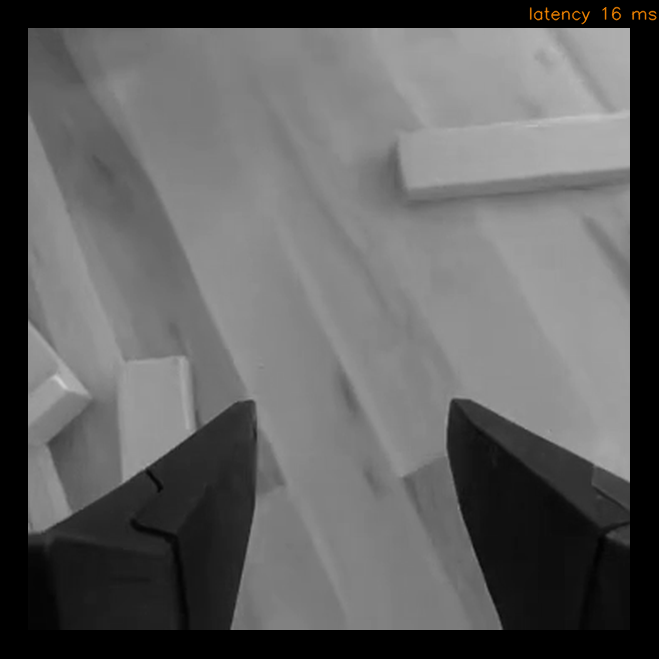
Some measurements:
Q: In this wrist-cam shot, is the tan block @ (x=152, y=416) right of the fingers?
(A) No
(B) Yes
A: A
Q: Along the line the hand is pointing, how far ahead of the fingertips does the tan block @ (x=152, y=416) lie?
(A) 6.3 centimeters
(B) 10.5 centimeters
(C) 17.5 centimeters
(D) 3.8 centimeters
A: B
